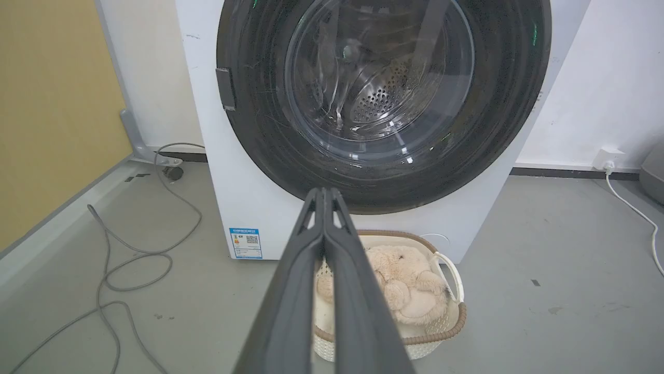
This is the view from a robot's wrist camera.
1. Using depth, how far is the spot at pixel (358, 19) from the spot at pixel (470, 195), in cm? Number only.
41.0
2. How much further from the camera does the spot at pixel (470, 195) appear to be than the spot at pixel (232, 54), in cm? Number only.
18.4
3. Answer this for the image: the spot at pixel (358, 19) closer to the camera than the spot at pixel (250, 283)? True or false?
true
